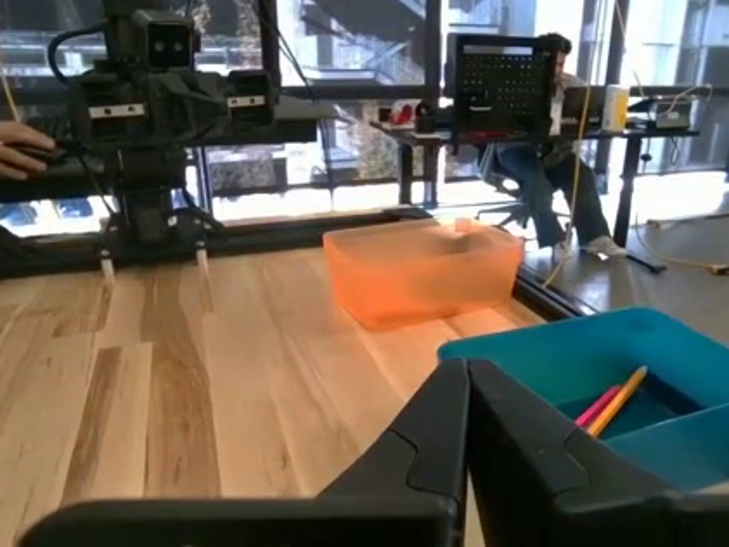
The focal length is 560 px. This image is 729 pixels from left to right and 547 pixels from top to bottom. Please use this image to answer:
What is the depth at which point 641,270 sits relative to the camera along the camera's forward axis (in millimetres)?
3055

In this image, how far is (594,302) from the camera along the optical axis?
2.707 metres

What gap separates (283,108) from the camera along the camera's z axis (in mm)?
1172

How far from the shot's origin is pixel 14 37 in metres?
3.039

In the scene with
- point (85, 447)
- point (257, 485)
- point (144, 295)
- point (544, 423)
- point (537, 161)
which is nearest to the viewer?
point (544, 423)

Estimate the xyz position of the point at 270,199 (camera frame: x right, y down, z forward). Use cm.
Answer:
(-60.2, -48.0, 375.7)

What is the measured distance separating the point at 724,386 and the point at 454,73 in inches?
83.48

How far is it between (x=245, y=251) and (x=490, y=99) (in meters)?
1.897

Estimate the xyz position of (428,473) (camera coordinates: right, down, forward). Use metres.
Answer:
(0.007, 0.022, 0.062)

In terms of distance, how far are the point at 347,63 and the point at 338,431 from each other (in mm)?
3516

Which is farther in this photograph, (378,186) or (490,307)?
(378,186)

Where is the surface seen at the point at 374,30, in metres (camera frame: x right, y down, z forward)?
(0.073, -1.528, 3.549)

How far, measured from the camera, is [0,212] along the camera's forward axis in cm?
96.4

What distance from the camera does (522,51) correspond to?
2.334 metres

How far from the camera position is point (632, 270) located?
3.060 m

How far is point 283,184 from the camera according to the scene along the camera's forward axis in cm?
373.6

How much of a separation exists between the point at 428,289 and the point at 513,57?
206.7 centimetres

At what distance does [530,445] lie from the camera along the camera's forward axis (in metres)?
0.067

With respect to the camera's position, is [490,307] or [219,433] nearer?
[219,433]

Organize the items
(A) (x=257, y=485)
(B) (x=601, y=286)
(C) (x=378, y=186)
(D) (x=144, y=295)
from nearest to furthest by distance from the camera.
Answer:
(A) (x=257, y=485) → (D) (x=144, y=295) → (B) (x=601, y=286) → (C) (x=378, y=186)

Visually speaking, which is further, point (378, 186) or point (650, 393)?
point (378, 186)

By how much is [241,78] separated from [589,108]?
8.262ft

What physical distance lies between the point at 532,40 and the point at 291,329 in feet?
7.300
